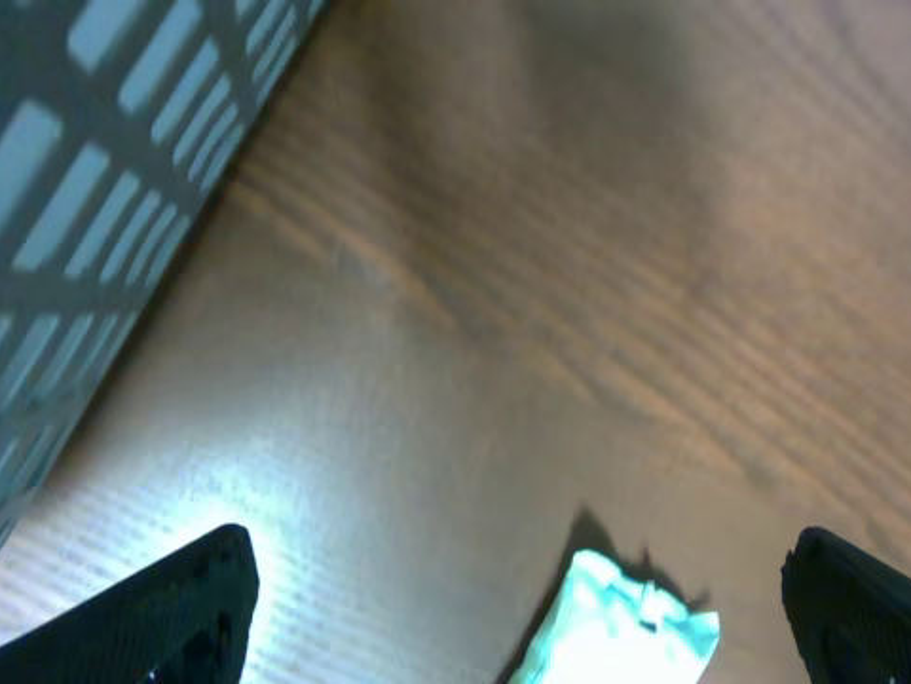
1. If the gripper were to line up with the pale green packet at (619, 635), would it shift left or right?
right
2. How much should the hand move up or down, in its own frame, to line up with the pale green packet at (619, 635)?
down: 15.9 cm
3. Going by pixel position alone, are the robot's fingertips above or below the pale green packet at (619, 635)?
above
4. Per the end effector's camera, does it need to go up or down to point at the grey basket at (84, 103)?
up
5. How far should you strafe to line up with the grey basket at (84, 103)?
left: 7.5 cm
